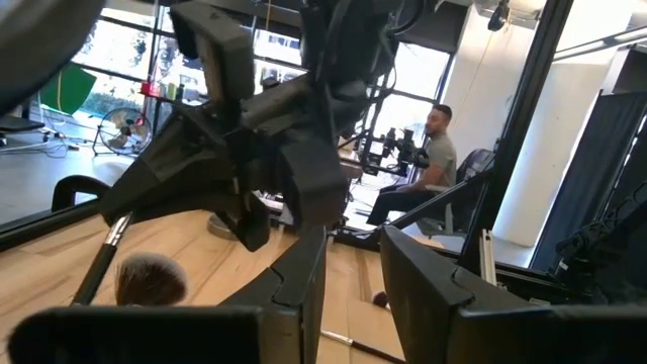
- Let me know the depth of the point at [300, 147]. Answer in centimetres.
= 22.9
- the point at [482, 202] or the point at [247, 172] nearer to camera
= point at [247, 172]
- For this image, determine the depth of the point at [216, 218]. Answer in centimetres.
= 64.7
